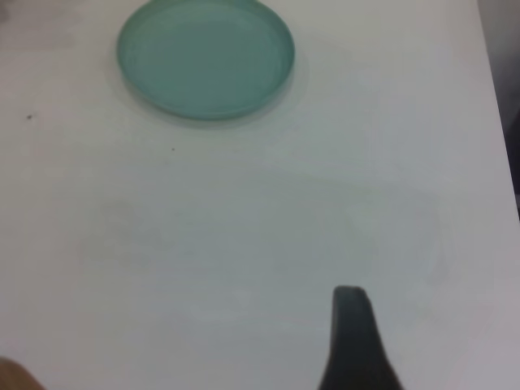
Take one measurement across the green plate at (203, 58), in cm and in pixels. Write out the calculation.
Physical size ≈ 20.4 cm
Opposite edges: (118, 59), (293, 59)
Size in the image = 293 − 118 = 175 px
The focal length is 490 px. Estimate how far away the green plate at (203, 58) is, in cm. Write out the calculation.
Depth = focal length × physical size / size in the image = 490 × 20.4 / 175 = 57.1 cm
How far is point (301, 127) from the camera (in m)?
0.554
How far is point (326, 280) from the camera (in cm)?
46.2
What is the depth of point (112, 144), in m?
0.526
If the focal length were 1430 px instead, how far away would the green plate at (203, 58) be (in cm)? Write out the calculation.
Depth = focal length × physical size / size in the image = 1430 × 20.4 / 175 = 166.7 cm
